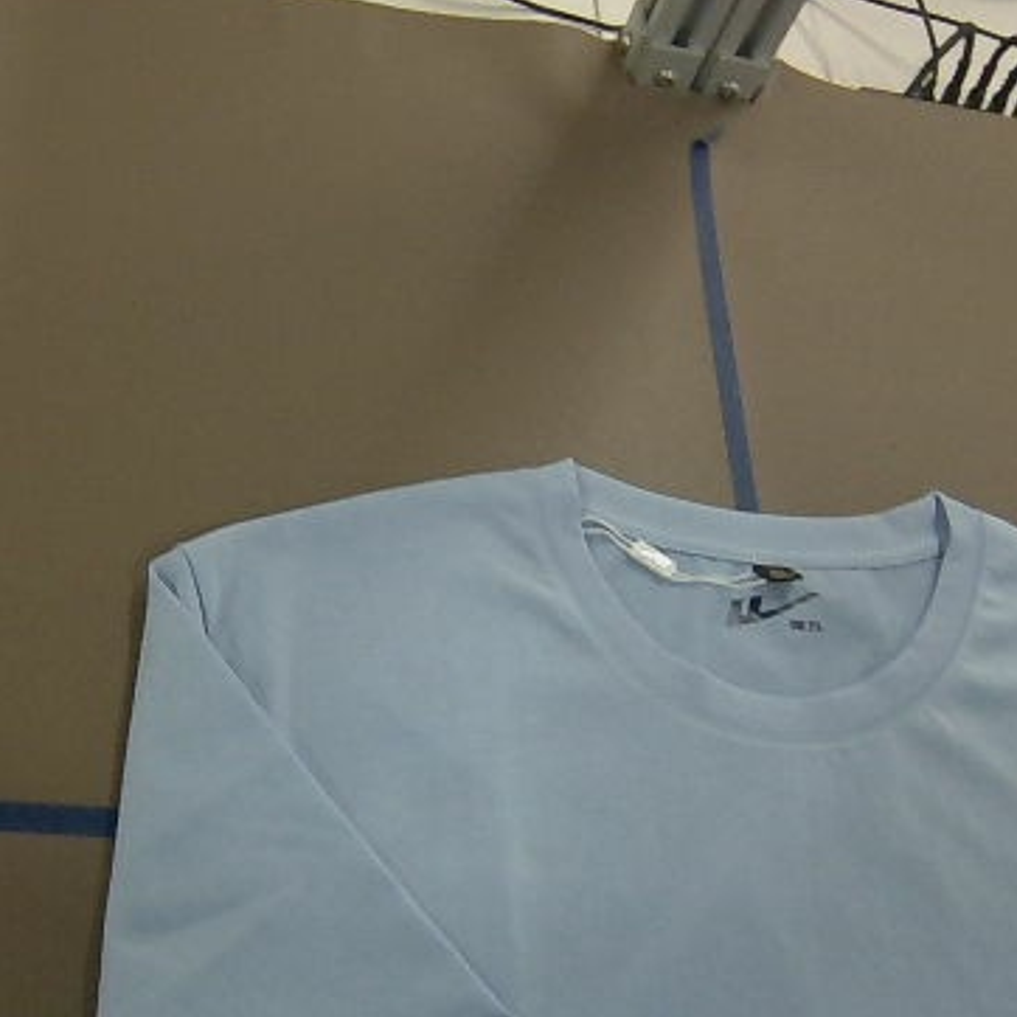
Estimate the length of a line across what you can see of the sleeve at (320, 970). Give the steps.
Physical span: about 12.6 cm
Edges: (105, 940), (492, 994)
Span in pixels = sqrt((492 - 105)^2 + (994 - 940)^2) = 391 px
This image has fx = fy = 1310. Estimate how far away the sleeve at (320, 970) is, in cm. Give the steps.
Depth = focal length * physical span / span in pixels = 1310 * 12.6 / 391 = 42.2 cm
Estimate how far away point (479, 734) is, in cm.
46.8
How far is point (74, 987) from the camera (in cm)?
40.8
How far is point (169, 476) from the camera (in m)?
0.490
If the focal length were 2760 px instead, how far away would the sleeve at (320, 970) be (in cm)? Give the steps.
Depth = focal length * physical span / span in pixels = 2760 * 12.6 / 391 = 88.9 cm
